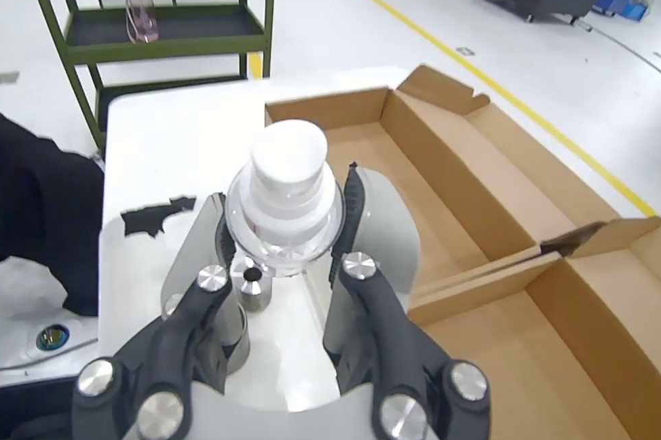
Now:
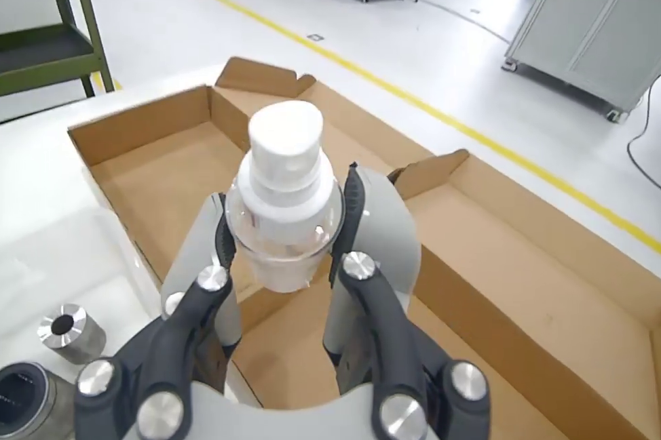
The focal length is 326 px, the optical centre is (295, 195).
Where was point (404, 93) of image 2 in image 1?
[554, 129]
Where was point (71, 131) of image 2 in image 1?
[268, 106]
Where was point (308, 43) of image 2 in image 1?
[456, 56]
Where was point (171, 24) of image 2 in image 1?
[323, 17]
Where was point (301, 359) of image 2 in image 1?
hidden
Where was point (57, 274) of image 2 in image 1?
hidden
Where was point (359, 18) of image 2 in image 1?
[517, 38]
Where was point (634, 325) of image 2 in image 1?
out of view
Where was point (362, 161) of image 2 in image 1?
[535, 199]
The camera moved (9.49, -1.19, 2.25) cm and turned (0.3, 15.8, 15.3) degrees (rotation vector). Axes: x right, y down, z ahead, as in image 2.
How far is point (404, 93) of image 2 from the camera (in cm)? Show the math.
Match in image 1: (554, 129)
Lens distortion: too large to triangulate
Estimated depth ≈ 189.7 cm
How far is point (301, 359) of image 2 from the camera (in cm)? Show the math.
Match in image 1: hidden, so can't triangulate
Estimated depth ≈ 30.9 cm
